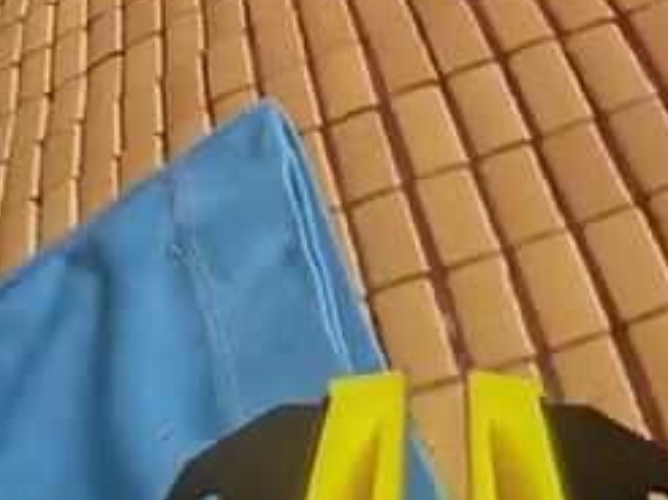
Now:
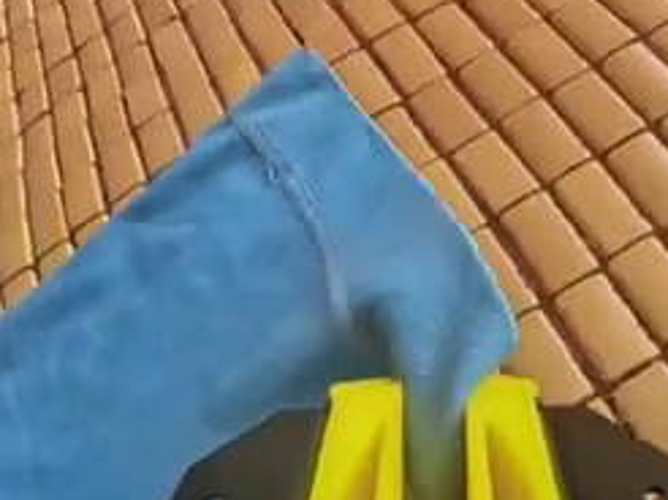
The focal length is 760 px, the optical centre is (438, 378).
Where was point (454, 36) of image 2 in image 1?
[610, 69]
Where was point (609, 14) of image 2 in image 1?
out of view
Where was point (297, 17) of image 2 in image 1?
out of view
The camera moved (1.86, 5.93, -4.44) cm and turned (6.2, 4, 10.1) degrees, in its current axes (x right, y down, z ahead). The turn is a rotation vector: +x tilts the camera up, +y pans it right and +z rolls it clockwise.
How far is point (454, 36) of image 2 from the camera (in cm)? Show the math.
Same point in image 1: (610, 69)
Lens distortion: too large to triangulate
Depth by eye ≈ 31.3 cm
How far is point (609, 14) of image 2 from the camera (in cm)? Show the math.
Same point in image 1: out of view, so can't triangulate
Depth by eye ≈ 29.2 cm
